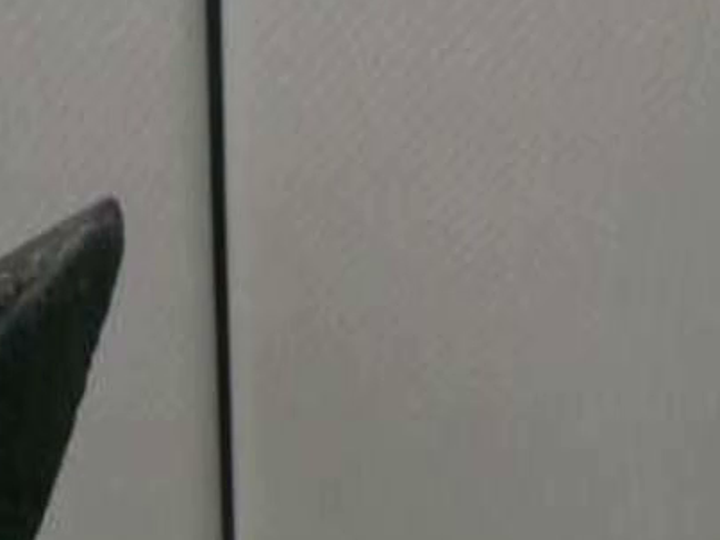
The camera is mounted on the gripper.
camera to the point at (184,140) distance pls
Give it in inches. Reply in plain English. Close to 17.1 inches.
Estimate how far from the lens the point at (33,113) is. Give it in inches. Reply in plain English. I'd say 16.8 inches.
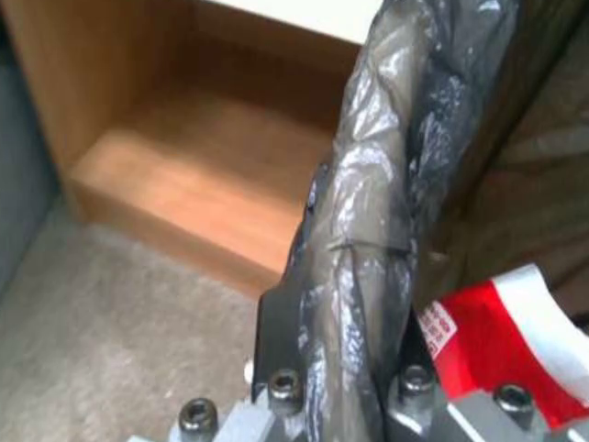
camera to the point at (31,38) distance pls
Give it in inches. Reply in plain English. Close to 18.3 inches.
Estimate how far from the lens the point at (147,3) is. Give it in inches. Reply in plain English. I'd say 25.1 inches.
